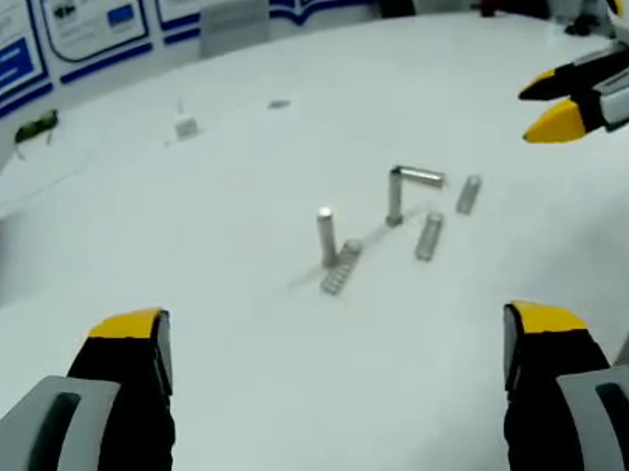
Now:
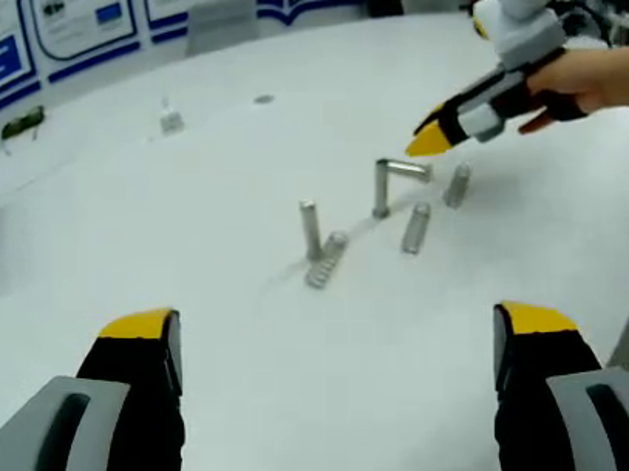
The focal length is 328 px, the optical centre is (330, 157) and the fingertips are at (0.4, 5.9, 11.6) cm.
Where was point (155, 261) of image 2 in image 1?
[168, 267]
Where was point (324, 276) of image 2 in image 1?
[339, 282]
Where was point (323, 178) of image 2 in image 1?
[336, 184]
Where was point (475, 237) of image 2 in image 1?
[487, 243]
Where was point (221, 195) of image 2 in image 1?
[237, 202]
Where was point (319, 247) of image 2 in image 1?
[334, 255]
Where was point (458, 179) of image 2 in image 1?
[469, 187]
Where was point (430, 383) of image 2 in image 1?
[440, 386]
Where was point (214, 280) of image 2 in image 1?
[229, 286]
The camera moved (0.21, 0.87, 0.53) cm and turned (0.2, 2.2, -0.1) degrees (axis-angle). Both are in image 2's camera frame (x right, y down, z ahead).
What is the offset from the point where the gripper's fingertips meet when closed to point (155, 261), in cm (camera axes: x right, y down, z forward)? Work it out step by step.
Same point in image 1: (168, 267)
Lens distortion: too large to triangulate
Estimated depth: about 26.3 cm
Right of the camera: about -16.3 cm
Down from the camera: about 9.7 cm
Offset = (right, down, depth) - fingertips = (-16.3, 9.7, 26.3) - (0.4, 5.9, 11.6) = (-16.7, 3.8, 14.7) cm
Would the fingertips close on that exact spot? no
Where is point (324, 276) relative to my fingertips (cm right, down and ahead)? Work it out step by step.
Same point in image 1: (339, 282)
Lens distortion: small
With the camera's turn undone = (339, 282) rotated by (-0.2, -2.2, 0.1) degrees = (326, 283)
Parallax in y = 283 - 276 = 7 px, too small to triangulate
Estimated depth: about 24.5 cm
Right of the camera: about -0.5 cm
Down from the camera: about 9.3 cm
Offset = (right, down, depth) - fingertips = (-0.5, 9.3, 24.5) - (0.4, 5.9, 11.6) = (-0.9, 3.4, 12.9) cm
Would the fingertips close on that exact spot? no
